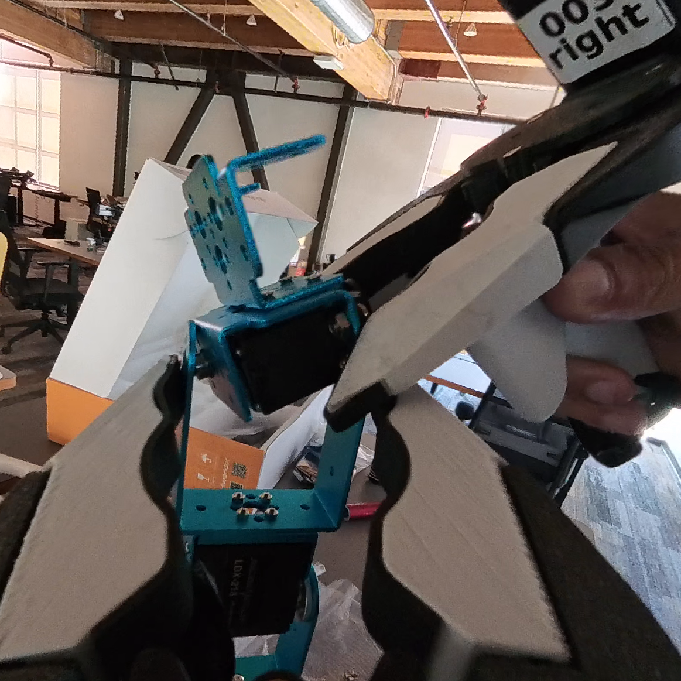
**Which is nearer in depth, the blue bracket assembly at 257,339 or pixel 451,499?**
Pixel 451,499

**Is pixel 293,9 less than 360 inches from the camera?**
Yes

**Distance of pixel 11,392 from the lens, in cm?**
262.6 centimetres

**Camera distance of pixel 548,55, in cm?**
19.8 centimetres

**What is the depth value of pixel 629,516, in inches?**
125.3 inches

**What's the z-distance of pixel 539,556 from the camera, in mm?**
74 millimetres

